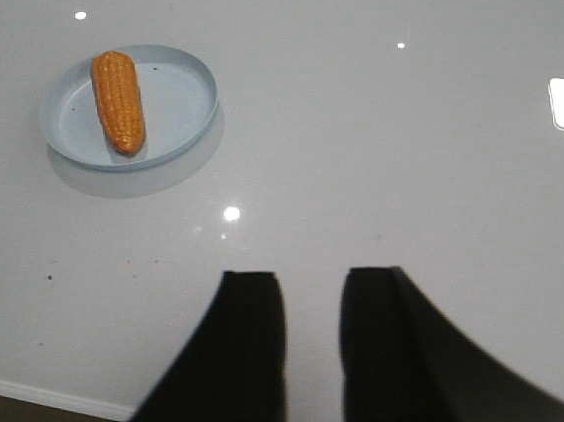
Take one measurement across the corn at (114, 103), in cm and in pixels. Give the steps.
Actual span: about 4.2 cm
Edge pixels: (97, 107), (139, 99)
Span in the image = sqrt((139 - 97)^2 + (107 - 99)^2) = 43 px
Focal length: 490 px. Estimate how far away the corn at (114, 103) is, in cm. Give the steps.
Distance from the camera = focal length * actual span / span in the image = 490 * 4.2 / 43 = 47.9 cm
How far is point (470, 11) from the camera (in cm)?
65.5
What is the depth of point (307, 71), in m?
0.579
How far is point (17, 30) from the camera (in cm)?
62.2
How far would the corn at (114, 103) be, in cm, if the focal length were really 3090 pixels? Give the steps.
Distance from the camera = focal length * actual span / span in the image = 3090 * 4.2 / 43 = 301.8 cm
